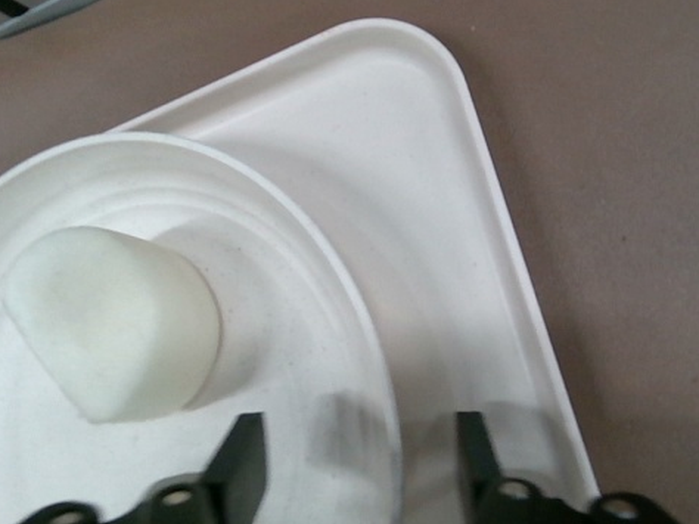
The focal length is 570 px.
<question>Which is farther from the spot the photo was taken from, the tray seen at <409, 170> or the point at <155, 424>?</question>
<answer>point at <155, 424></answer>
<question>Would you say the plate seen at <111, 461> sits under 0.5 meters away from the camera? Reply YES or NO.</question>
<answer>YES</answer>
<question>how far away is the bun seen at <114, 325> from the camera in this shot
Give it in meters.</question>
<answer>0.159</answer>
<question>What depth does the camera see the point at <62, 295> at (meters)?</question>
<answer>0.161</answer>
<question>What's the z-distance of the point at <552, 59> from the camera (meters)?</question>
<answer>0.165</answer>
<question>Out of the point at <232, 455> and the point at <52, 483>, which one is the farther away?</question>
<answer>point at <52, 483></answer>
